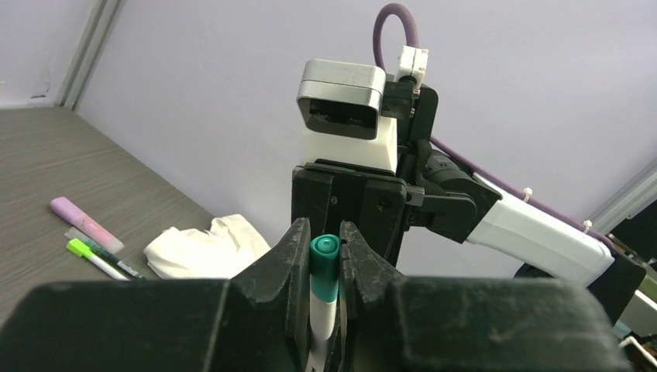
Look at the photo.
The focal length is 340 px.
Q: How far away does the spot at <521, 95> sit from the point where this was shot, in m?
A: 0.60 metres.
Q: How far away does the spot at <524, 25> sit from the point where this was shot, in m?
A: 0.57 metres.
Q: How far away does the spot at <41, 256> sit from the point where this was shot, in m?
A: 0.43 metres.
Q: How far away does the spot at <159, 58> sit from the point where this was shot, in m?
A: 0.68 metres.
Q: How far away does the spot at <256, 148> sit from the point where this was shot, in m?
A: 0.70 metres.
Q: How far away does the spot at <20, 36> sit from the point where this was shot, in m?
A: 0.57 metres.
